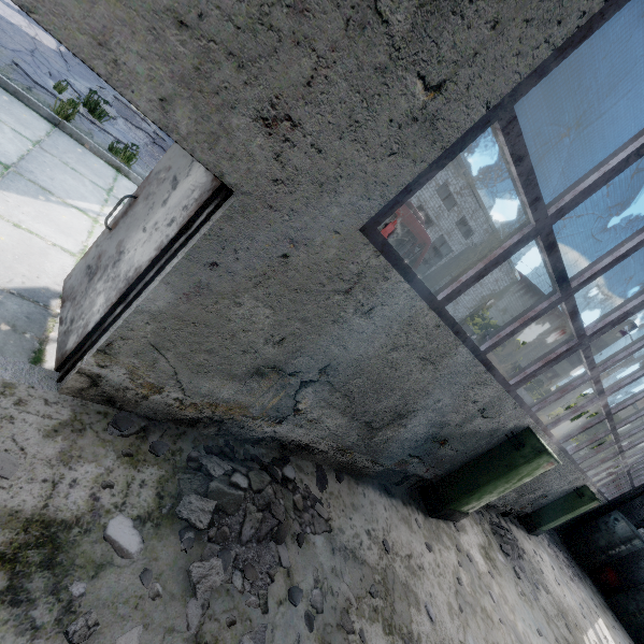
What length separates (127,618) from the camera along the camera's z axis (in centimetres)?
223

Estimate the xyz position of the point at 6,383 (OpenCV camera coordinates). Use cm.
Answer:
(-232, 45, 257)

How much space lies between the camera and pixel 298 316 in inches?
117

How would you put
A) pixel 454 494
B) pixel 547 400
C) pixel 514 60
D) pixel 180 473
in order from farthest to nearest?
pixel 454 494, pixel 547 400, pixel 180 473, pixel 514 60

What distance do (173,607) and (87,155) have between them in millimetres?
6523

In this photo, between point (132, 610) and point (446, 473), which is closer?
point (132, 610)

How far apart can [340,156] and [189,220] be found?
3.64ft

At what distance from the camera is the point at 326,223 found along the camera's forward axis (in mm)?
2451

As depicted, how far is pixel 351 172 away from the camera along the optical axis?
226 centimetres

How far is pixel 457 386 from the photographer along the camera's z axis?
454 cm

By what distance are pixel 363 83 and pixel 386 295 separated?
1.63 metres

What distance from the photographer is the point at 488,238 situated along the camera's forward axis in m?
34.9

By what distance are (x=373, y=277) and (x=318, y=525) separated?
3.07 m

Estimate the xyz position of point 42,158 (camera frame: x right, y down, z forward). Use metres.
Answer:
(-3.87, -2.27, 4.80)

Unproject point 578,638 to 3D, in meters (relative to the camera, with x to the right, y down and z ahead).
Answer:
(6.48, 7.96, 8.64)

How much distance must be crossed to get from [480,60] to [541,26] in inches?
15.5

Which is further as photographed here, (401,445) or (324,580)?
(401,445)

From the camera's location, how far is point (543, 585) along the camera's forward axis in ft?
30.2

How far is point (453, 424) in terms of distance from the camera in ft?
17.3

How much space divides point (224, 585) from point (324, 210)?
3054 millimetres

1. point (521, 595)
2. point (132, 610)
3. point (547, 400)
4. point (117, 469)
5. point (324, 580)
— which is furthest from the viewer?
point (521, 595)

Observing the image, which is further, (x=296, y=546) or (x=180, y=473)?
(x=296, y=546)

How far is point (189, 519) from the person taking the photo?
9.40ft
